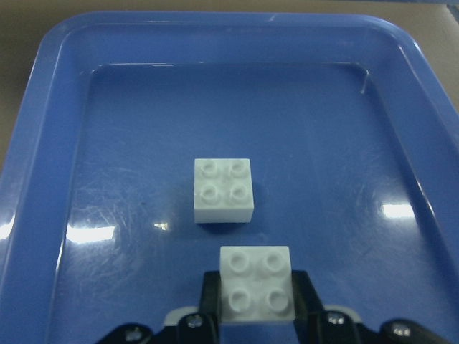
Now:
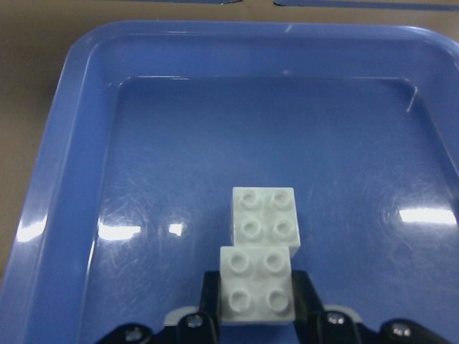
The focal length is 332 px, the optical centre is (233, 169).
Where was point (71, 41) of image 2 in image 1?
[45, 33]
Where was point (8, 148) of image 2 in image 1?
out of view
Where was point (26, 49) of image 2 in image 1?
[1, 40]
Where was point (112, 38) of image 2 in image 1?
[82, 28]
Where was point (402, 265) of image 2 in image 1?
[348, 226]
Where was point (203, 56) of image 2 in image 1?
[170, 45]
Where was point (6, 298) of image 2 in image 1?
out of view
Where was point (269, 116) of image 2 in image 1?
[232, 99]
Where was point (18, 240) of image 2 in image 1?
out of view
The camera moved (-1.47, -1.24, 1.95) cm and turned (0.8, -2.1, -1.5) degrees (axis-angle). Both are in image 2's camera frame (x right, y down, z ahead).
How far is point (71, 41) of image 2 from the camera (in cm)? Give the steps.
Match in image 1: (45, 33)
Lens distortion: small
Without the rotation = (45, 33) rotated by (-0.8, 2.1, 1.5) degrees = (65, 36)
Disparity in x = 65 − 71 = -6 px, too small to triangulate
Estimated depth ≈ 25.7 cm
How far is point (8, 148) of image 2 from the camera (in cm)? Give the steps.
Match in image 1: out of view, so can't triangulate
Estimated depth ≈ 20.3 cm
